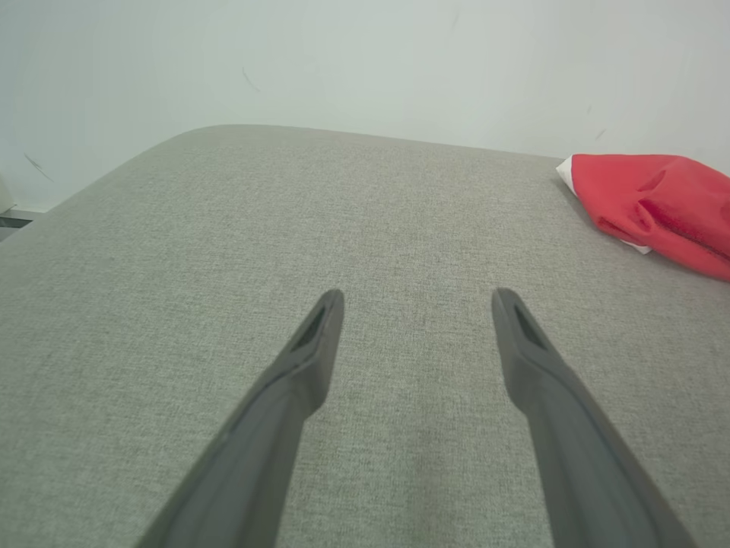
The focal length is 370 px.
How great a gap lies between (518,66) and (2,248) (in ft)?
2.102

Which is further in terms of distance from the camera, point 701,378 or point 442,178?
point 442,178

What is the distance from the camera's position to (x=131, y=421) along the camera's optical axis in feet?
0.592

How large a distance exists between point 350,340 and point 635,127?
645 mm

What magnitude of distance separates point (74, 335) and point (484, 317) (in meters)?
0.231

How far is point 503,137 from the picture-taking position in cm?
61.2

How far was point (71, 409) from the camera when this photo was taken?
0.186m

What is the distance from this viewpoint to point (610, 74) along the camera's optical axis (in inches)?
20.80

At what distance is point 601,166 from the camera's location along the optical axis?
0.313m

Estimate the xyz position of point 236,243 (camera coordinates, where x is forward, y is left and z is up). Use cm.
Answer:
(27.2, 8.9, 2.1)

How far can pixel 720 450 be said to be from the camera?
15.2 centimetres

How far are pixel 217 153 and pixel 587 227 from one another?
36.8 cm

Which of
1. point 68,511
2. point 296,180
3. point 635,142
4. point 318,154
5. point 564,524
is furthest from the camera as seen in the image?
point 635,142

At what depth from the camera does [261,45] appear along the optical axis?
1.966ft

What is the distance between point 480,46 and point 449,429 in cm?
57.9

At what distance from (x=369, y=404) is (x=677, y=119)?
704mm

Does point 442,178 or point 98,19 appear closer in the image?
point 442,178

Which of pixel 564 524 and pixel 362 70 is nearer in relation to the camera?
pixel 564 524

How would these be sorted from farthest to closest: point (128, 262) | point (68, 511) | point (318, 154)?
point (318, 154) → point (128, 262) → point (68, 511)

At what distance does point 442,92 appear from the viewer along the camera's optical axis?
59.0 cm

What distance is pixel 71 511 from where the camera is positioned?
15.6 centimetres

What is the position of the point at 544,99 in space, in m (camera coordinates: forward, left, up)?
(0.567, -0.288, 0.283)

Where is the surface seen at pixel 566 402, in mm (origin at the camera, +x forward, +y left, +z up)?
(64, -38, -24)
